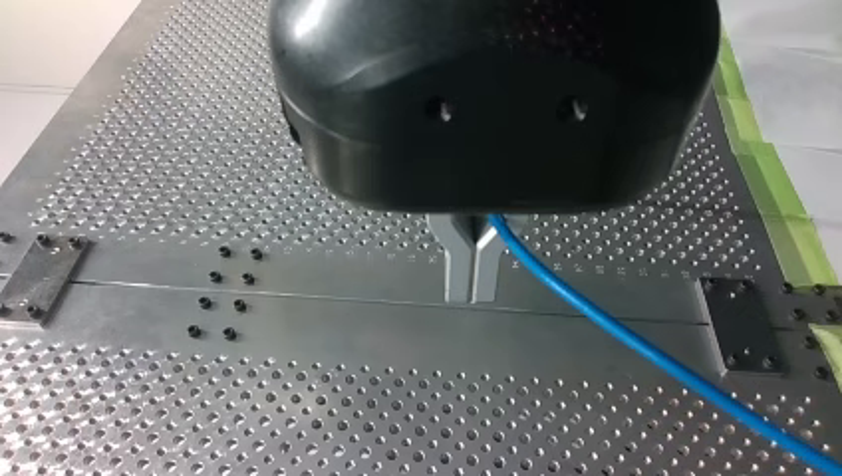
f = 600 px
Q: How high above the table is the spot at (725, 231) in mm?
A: 0
